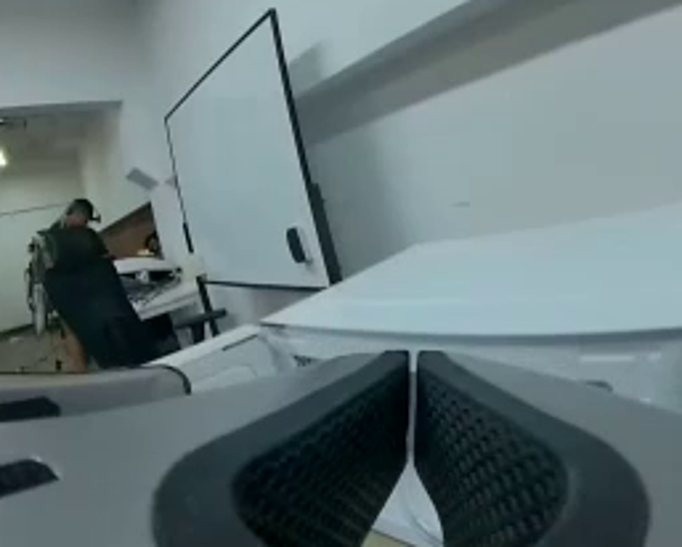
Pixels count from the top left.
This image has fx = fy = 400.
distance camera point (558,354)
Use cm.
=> 19.8 cm
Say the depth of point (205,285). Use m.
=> 2.134 m
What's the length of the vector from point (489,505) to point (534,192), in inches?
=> 37.9 in
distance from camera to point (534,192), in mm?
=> 901 mm
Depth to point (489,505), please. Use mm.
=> 81 mm
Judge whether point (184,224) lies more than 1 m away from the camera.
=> yes
